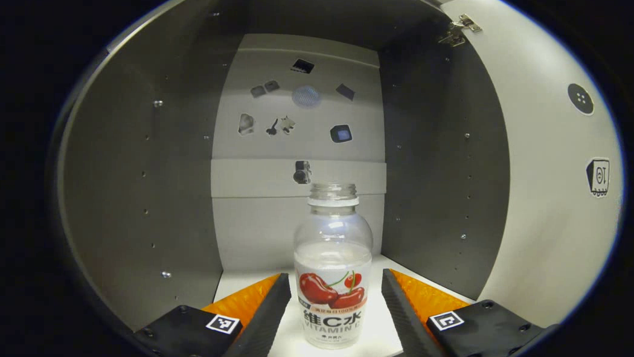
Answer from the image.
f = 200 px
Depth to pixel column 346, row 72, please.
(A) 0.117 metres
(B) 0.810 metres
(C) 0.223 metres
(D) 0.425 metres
D
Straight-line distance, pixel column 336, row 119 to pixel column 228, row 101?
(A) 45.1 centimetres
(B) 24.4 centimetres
B
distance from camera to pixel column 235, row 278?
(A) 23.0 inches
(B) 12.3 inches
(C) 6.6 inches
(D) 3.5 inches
B
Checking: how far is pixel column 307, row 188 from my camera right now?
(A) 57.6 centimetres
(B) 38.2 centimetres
B
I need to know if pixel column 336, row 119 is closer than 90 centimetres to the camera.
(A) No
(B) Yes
B
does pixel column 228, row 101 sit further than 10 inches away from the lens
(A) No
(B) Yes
B
